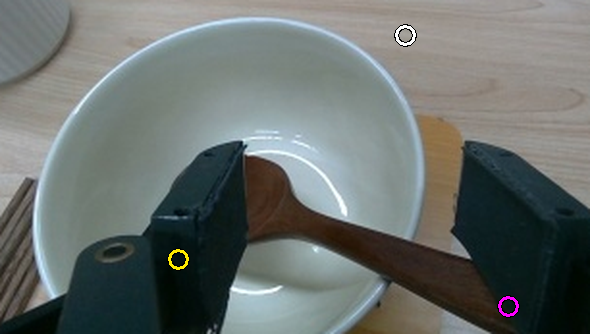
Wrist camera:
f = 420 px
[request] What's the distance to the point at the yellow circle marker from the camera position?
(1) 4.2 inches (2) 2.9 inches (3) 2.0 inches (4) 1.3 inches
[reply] (2)
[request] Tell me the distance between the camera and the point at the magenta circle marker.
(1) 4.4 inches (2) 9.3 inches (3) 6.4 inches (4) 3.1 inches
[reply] (4)
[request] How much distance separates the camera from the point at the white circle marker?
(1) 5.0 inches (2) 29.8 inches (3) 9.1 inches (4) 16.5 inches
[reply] (3)
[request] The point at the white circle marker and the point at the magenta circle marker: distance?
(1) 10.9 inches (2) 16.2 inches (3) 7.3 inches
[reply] (3)
